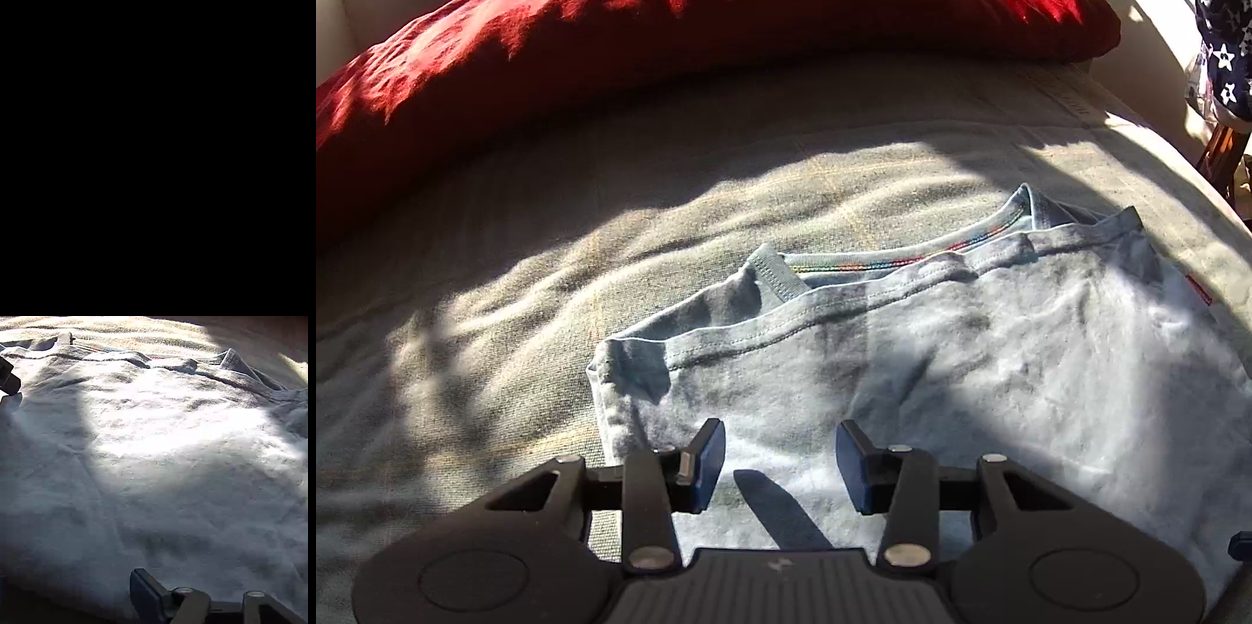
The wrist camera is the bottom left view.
- Nearer to camera: the point at column 274, row 616, or the point at column 249, row 436? Answer in JSON.
- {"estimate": "point at column 274, row 616"}
- What's the range from the camera to the pale blue T-shirt at column 101, row 469 (centimeters)? Answer in JSON.
- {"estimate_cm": 21.9}
- Tell me the distance from the camera to the point at column 119, row 468. Answer in centimeters. Answer in JSON.
- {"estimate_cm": 22.0}
- What depth would a depth sensor at the camera report for the point at column 162, row 328 (centimeters)? Answer in JSON.
- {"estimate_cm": 39.2}
- What's the depth to the point at column 6, row 436 (centimeters)? Answer in JSON.
- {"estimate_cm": 23.4}
